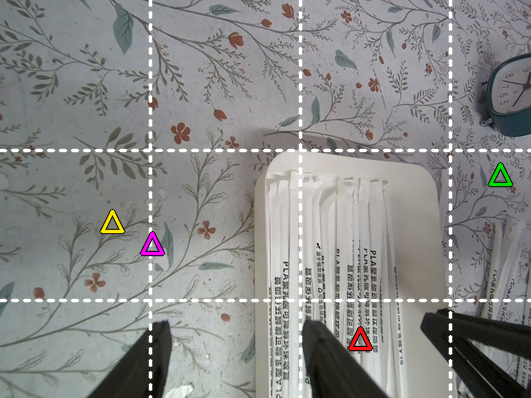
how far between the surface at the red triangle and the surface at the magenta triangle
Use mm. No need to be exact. 204 mm.
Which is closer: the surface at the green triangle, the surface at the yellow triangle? The surface at the yellow triangle.
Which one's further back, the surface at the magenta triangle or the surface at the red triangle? The surface at the red triangle.
